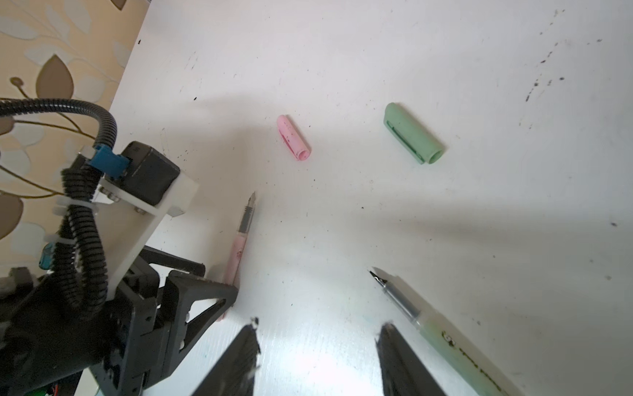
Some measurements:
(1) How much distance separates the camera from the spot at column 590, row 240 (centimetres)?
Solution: 13.0cm
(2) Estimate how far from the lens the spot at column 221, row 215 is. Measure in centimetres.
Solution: 28.3cm
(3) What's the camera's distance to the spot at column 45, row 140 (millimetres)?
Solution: 548mm
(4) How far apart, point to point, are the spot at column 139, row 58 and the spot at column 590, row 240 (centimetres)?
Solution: 77.2cm
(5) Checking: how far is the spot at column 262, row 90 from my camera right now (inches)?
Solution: 12.0in
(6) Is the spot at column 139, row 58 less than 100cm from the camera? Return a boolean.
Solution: true
